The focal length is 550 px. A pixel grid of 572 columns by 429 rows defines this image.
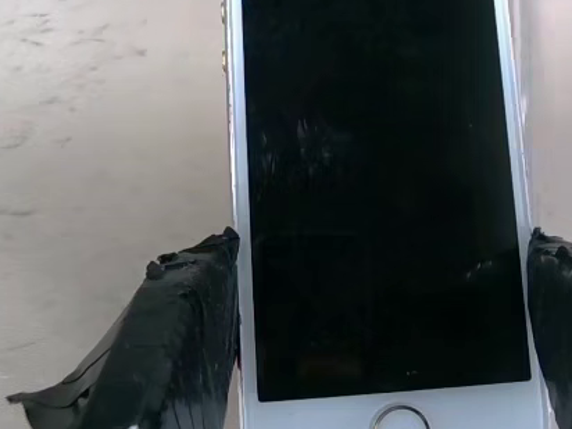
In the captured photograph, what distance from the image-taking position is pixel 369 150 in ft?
0.33

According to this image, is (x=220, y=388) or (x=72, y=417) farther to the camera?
(x=220, y=388)

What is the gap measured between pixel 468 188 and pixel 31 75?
0.299 ft

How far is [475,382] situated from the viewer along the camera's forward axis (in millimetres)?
92

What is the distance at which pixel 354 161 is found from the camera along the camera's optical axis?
10.0 cm

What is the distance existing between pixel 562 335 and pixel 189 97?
82 millimetres

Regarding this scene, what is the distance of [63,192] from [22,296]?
0.072 feet

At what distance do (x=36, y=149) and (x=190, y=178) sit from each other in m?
0.03

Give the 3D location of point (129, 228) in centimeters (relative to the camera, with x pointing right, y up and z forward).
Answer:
(-3.1, -0.3, 11.1)

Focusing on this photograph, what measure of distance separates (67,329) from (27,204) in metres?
0.03

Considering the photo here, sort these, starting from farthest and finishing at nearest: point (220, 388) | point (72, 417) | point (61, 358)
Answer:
point (61, 358), point (220, 388), point (72, 417)

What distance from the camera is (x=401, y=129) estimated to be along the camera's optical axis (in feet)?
0.33

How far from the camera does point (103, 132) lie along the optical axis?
11.4cm

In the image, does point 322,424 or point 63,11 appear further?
point 63,11

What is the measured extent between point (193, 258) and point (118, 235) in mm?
29

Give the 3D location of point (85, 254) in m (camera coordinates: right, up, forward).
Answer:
(-0.040, -0.008, 0.112)

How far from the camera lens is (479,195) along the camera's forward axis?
98mm

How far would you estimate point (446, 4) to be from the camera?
0.10 metres

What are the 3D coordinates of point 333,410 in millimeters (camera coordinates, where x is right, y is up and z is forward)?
(8, -33, 93)

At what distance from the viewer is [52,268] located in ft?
0.37

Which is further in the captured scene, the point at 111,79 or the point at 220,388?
the point at 111,79

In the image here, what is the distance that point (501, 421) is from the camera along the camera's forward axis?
0.09 metres

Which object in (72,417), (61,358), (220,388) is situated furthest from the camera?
(61,358)
